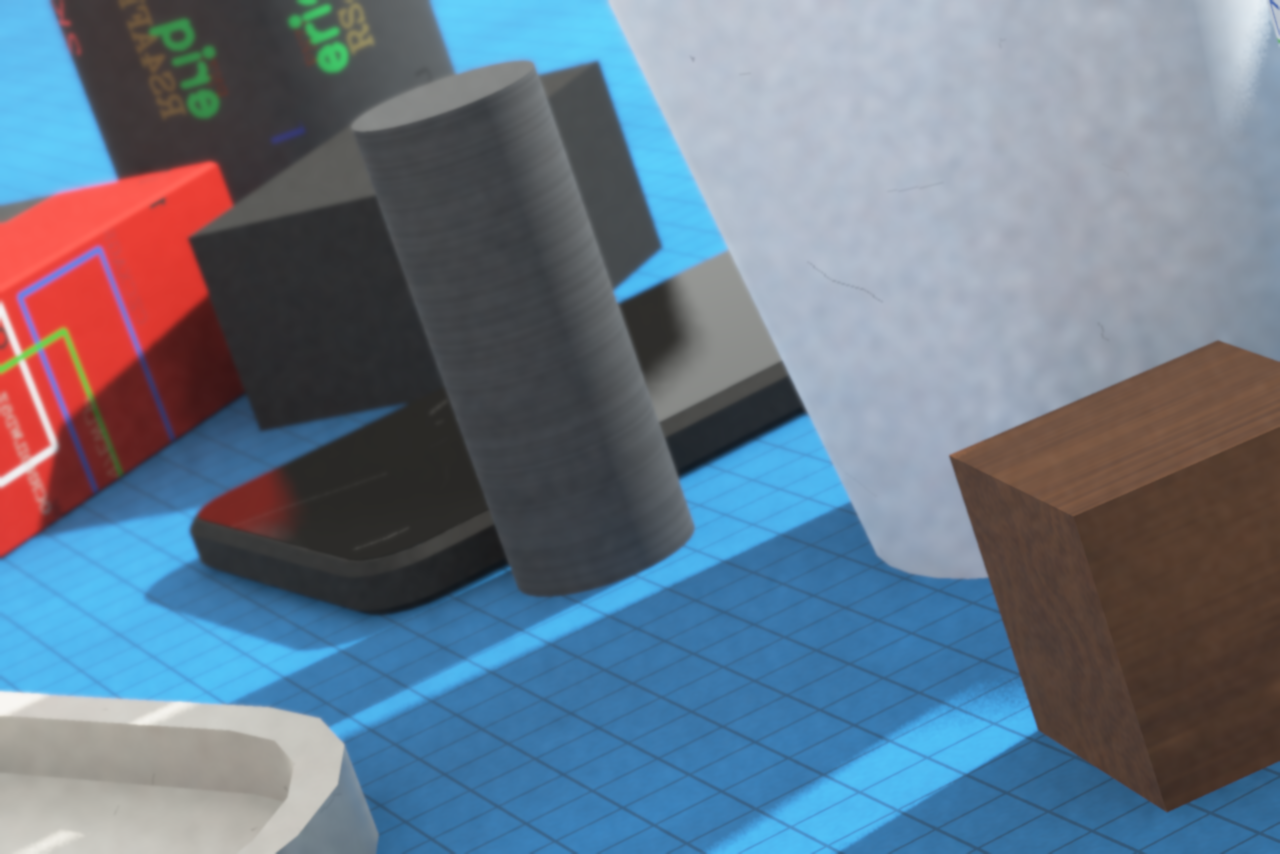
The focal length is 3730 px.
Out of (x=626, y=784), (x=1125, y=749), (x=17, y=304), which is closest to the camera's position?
(x=1125, y=749)

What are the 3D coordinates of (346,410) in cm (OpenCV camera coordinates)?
(-4.8, -0.3, 61.1)

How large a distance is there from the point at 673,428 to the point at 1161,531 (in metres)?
0.167

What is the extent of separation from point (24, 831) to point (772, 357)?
0.132 metres

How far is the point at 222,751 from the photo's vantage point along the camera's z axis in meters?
0.444

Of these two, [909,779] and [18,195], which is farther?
[18,195]

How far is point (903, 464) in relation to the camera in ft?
1.438

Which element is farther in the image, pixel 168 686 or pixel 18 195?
pixel 18 195

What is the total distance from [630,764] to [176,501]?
0.191m

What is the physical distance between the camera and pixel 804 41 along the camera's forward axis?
16.22 inches

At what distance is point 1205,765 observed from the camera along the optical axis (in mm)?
362

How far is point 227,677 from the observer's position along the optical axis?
500 mm

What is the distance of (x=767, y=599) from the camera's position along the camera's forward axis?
0.458m

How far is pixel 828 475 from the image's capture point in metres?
0.497

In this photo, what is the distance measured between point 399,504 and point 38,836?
0.284ft

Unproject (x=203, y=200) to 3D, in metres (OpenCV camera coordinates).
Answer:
(-0.075, -0.039, 0.644)

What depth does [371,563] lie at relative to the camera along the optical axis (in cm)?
50.0

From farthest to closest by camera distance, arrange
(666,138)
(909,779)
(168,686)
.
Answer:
(666,138) → (168,686) → (909,779)

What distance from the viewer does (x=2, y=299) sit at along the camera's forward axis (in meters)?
0.602

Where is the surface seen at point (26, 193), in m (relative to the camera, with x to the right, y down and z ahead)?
(-0.152, -0.058, 0.923)

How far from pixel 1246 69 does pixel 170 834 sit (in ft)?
0.504

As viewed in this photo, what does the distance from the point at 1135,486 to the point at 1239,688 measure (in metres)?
0.023

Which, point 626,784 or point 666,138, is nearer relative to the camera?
point 626,784
